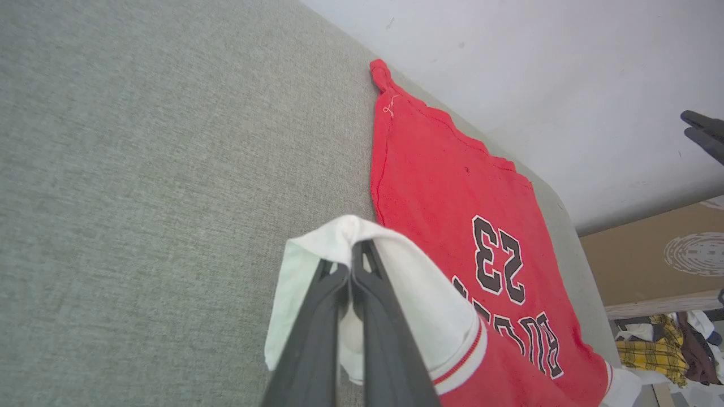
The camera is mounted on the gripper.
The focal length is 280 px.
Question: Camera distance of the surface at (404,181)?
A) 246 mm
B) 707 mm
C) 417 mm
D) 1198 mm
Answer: A

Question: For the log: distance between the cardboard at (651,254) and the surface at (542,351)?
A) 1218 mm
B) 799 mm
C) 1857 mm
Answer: B

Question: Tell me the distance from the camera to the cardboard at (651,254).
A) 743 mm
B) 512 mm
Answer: A

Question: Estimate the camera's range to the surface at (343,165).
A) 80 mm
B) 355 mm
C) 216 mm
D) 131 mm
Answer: C

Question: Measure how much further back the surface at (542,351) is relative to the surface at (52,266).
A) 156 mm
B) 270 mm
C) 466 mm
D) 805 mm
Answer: A

